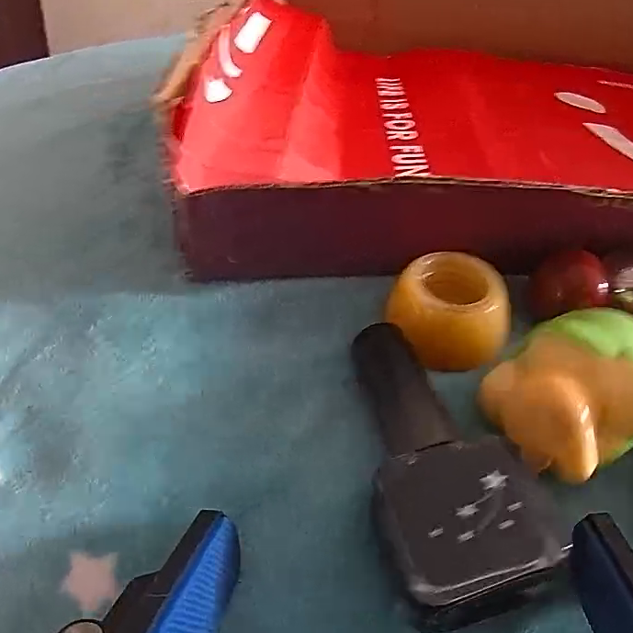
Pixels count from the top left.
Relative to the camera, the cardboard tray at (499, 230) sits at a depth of 163 mm.
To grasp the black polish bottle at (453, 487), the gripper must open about 30 mm.
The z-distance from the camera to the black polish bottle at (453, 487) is 114 mm.
